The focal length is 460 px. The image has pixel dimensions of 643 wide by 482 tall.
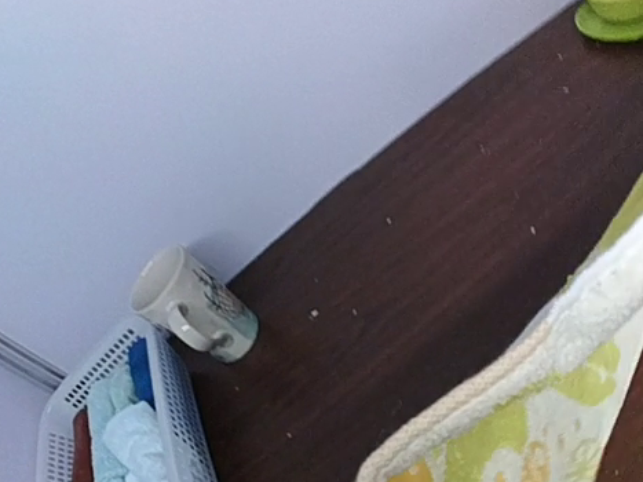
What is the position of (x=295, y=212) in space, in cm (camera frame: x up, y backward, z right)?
(4.0, -65.6, -3.7)

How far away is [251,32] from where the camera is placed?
519 millimetres

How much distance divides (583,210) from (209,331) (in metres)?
0.41

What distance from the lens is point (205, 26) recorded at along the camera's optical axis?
0.50 m

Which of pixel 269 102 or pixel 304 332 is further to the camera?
pixel 269 102

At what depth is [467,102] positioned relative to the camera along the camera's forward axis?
23.71 inches

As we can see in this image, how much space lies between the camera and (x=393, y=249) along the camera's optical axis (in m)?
0.51

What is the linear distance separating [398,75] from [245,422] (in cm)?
48.2

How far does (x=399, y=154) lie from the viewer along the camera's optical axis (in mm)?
615

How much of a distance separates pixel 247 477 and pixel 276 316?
19.8 cm

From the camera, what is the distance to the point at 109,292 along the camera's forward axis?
61.3 centimetres

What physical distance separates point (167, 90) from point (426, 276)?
0.37 m

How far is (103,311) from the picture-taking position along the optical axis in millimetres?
623

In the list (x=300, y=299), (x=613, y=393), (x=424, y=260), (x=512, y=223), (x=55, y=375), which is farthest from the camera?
(x=55, y=375)

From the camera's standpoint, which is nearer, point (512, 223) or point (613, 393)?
point (613, 393)

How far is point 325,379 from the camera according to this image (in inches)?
17.65

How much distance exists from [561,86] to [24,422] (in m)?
0.85

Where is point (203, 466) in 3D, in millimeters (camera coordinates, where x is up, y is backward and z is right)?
(-225, -421, -123)

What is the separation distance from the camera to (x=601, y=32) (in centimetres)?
51.7

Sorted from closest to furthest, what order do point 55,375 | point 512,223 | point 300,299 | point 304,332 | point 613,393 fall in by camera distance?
point 613,393 < point 512,223 < point 304,332 < point 300,299 < point 55,375

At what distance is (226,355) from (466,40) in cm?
53.9

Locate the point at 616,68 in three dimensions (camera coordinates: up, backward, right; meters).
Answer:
(0.225, -0.474, 0.363)

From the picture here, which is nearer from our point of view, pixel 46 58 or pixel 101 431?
pixel 46 58
